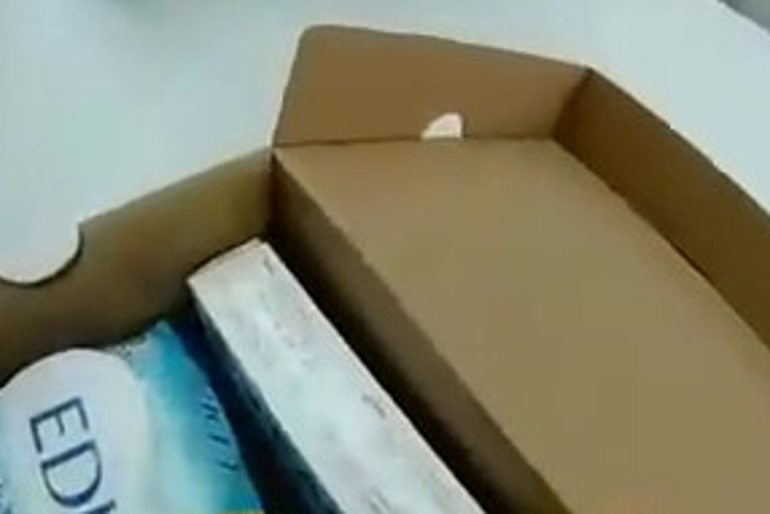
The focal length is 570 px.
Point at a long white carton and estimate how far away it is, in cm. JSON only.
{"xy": [389, 499], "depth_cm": 12.6}
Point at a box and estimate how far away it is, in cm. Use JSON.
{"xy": [615, 345], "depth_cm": 14.7}
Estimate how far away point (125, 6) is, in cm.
43.2
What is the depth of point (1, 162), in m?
0.29
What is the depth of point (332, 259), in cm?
15.2
